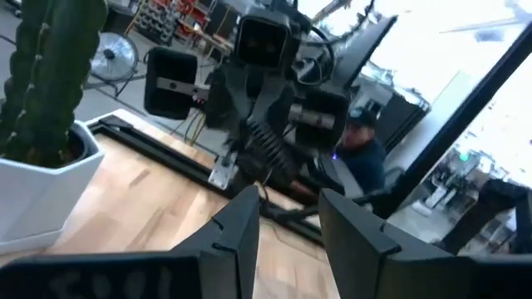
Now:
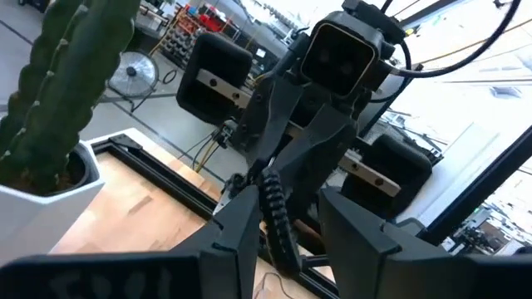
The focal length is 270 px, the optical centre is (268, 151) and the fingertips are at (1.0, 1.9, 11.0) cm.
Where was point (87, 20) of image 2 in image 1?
[63, 4]
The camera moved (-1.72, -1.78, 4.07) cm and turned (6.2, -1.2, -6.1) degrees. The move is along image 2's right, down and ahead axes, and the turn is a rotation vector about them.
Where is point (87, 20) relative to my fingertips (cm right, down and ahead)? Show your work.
Same point in image 1: (63, 4)
Lens distortion: small, but the shift is too small to rely on once the turn is undone
Depth ≈ 23.4 cm
Right of the camera ≈ -15.9 cm
Down from the camera ≈ -11.5 cm
Offset = (right, down, depth) − fingertips = (-15.9, -11.5, 23.4) − (1.0, 1.9, 11.0) = (-16.9, -13.4, 12.4) cm
Between the fingers? no
